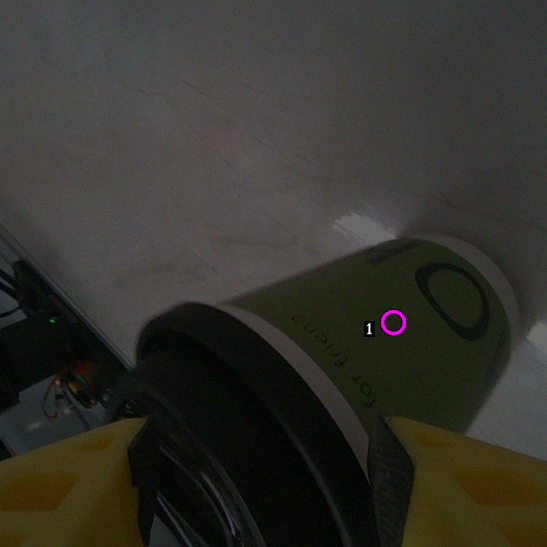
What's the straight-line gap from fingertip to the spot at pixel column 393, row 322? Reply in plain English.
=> The Euclidean distance from the gripper fingertips to the spot at pixel column 393, row 322 is 1.9 in.
